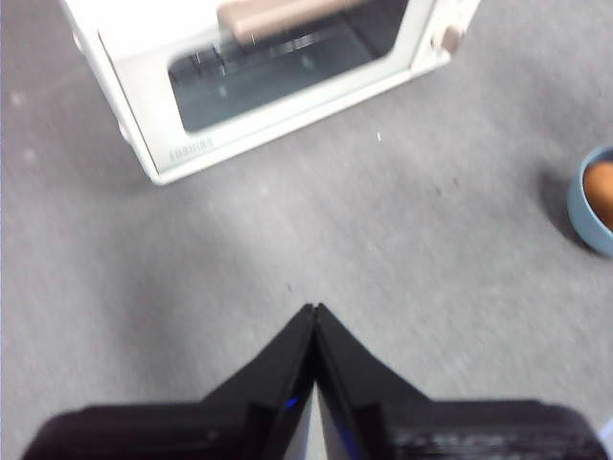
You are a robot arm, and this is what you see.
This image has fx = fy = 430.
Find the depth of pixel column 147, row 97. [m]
Around 0.320m.
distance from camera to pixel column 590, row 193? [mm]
Around 430mm.
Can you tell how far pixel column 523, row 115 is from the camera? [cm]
Around 52.0cm.
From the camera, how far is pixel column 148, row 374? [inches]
Around 14.2in.
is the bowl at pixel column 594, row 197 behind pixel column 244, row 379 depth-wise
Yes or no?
Yes.
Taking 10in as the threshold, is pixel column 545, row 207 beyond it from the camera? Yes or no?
Yes.
